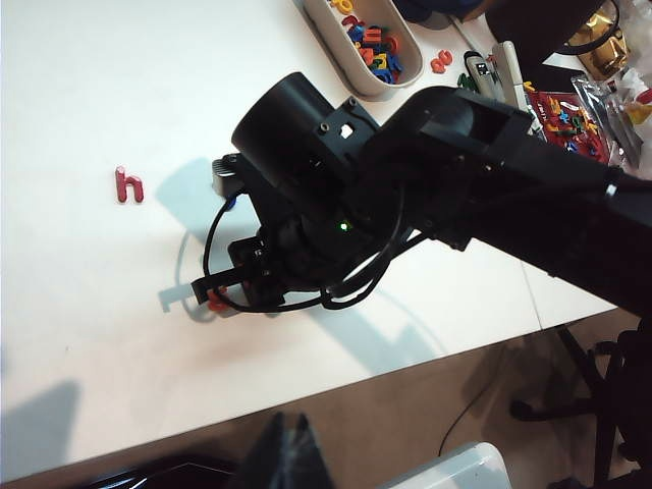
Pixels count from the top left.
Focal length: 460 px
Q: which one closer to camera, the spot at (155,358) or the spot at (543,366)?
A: spot at (155,358)
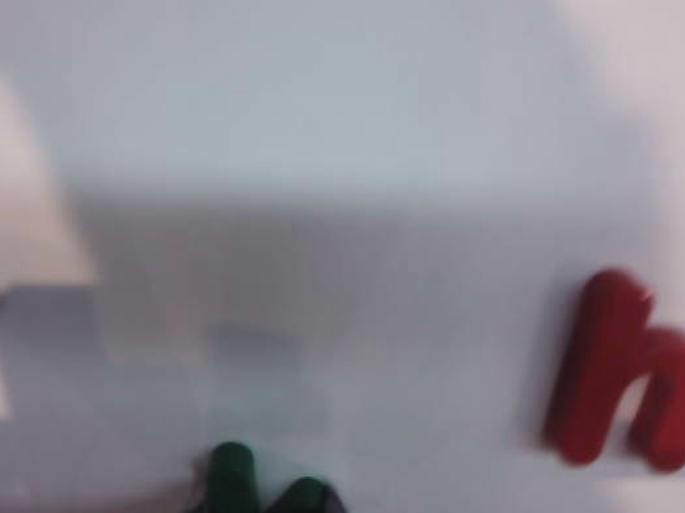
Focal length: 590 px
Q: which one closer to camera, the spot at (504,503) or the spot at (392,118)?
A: spot at (392,118)
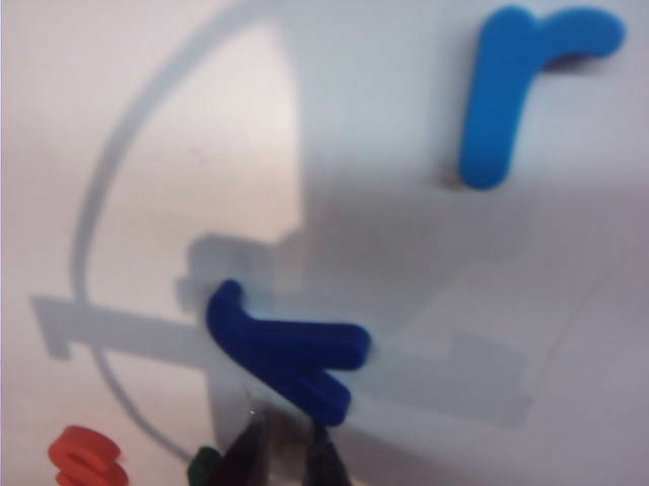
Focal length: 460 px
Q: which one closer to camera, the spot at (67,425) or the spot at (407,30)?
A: spot at (407,30)
